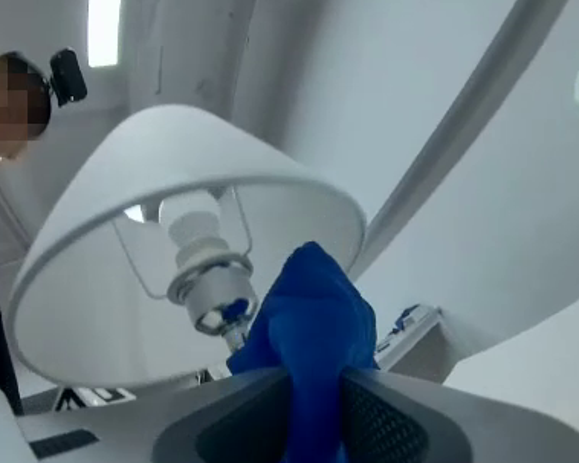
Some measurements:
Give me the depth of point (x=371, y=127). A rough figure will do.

Around 1392 mm.

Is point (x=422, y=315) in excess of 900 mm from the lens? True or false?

True

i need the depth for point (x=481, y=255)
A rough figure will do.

Its depth is about 1039 mm.

